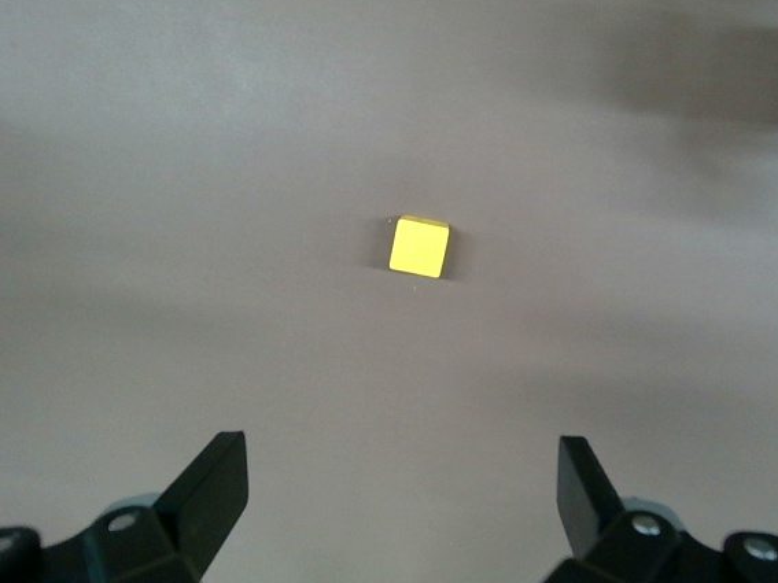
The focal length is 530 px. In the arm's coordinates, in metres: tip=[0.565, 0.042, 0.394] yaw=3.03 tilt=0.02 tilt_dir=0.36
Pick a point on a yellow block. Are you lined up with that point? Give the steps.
Yellow block: pixel (421, 239)
Where the gripper would land: (434, 272)
Offset right in the image ≈ -0.011 m
Offset up in the image ≈ 0.033 m
Image right, in the arm's axes = (cos(yaw), sin(yaw)) = (cos(3.03), sin(3.03)) = (-0.994, 0.111)
Image up, in the arm's axes = (-sin(yaw), cos(yaw)) = (-0.111, -0.994)
Move = offset right × image right + offset up × image up = -0.011 × (-0.994, 0.111) + 0.033 × (-0.111, -0.994) = (0.007, -0.034) m
Target = tip + move = (0.565, 0.042) + (0.007, -0.034) = (0.572, 0.008) m
Length of the move = √(0.007² + (-0.034)²) = 0.035 m
Lined up (within 0.02 m)? 0.035 ≥ 0.02, so no
